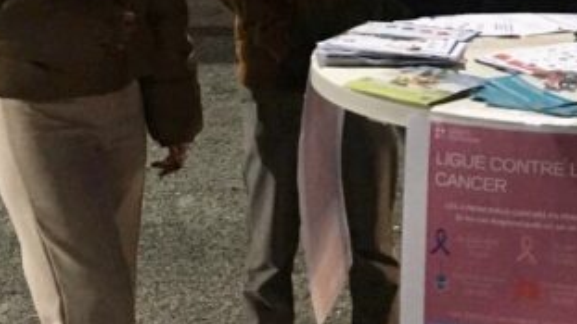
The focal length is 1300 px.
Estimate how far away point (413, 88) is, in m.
2.152
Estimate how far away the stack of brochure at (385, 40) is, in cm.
241.8
